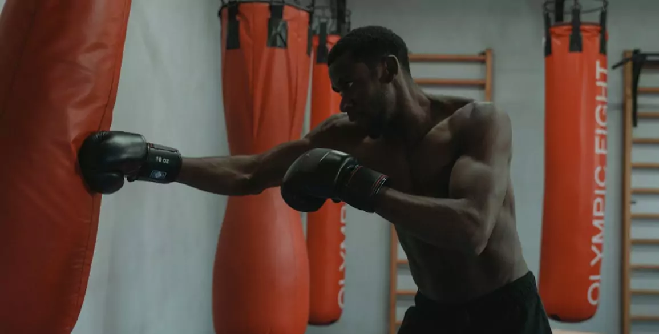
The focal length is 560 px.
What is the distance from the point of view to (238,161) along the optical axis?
184cm

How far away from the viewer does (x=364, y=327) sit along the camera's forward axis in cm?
417

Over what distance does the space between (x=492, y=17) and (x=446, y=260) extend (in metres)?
3.08

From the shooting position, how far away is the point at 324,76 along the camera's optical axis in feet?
11.2

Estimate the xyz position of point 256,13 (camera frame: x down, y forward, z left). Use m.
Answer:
(-0.67, 2.45, 0.32)

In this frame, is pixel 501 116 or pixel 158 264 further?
pixel 158 264

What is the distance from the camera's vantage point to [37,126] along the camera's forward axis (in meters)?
1.15

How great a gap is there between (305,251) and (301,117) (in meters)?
0.61

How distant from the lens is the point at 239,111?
2.43 m

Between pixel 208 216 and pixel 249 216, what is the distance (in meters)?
1.19

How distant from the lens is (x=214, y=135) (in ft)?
11.7

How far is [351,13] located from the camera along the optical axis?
4.29 metres

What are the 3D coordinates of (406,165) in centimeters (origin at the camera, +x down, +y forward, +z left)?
(0, 165, -23)

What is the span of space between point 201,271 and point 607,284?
2.81 meters

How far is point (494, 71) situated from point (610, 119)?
0.88 meters

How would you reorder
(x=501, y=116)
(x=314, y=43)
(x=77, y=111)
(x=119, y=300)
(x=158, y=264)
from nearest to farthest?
(x=77, y=111), (x=501, y=116), (x=119, y=300), (x=158, y=264), (x=314, y=43)

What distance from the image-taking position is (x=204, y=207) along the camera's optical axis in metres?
3.38

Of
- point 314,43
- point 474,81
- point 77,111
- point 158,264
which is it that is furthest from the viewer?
point 474,81

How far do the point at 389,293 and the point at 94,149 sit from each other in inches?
124

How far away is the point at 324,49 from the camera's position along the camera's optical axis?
132 inches

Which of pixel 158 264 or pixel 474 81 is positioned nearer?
pixel 158 264

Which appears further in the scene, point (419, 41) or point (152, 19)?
point (419, 41)

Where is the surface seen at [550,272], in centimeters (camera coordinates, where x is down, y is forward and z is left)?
(54, 289, -114)
